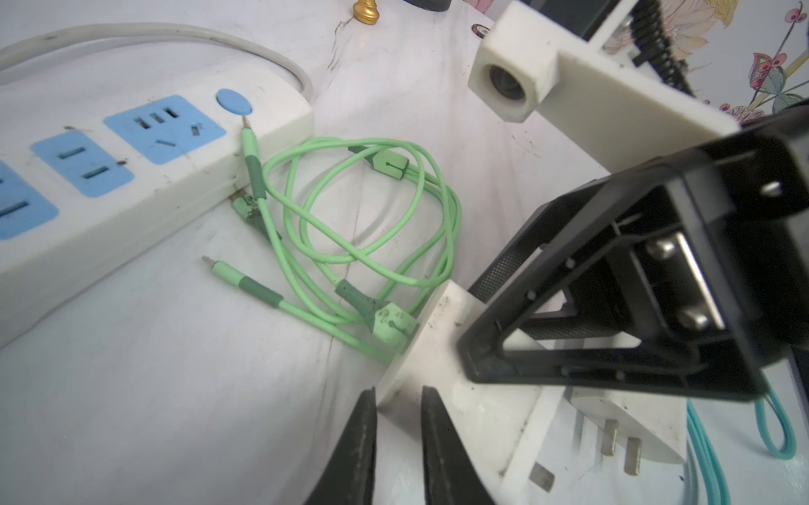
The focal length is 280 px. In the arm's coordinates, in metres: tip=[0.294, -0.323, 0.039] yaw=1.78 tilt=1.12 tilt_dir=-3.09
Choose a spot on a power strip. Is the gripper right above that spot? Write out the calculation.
Power strip: at (119, 165)
Going straight down, the gripper lands at: (400, 406)
Error right in the picture: about -0.116 m
Error up in the picture: about 0.074 m
Picture right, in the arm's axes = (cos(yaw), sin(yaw)) = (cos(1.78), sin(1.78)) = (-0.208, 0.978)
Picture up, in the arm's axes = (-sin(yaw), cos(yaw)) = (-0.978, -0.208)
Move = error right * picture right + error up * picture up = -0.116 * (-0.208, 0.978) + 0.074 * (-0.978, -0.208) = (-0.048, -0.129) m
Goal = tip + move = (0.294, -0.323) + (-0.048, -0.129) = (0.246, -0.452) m
Distance to move = sqrt((-0.048)^2 + (-0.129)^2) = 0.138 m
Lined up (within 0.02 m)? 0.138 >= 0.02, so no
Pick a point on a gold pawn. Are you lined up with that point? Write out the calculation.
Gold pawn: at (369, 18)
Going straight down, the gripper lands at: (400, 406)
Error right in the picture: about -0.031 m
Error up in the picture: about 0.346 m
Picture right, in the arm's axes = (cos(yaw), sin(yaw)) = (cos(1.78), sin(1.78)) = (-0.208, 0.978)
Picture up, in the arm's axes = (-sin(yaw), cos(yaw)) = (-0.978, -0.208)
Move = error right * picture right + error up * picture up = -0.031 * (-0.208, 0.978) + 0.346 * (-0.978, -0.208) = (-0.332, -0.102) m
Goal = tip + move = (0.294, -0.323) + (-0.332, -0.102) = (-0.038, -0.425) m
Distance to move = sqrt((-0.332)^2 + (-0.102)^2) = 0.347 m
Lined up (within 0.02 m)? 0.347 >= 0.02, so no
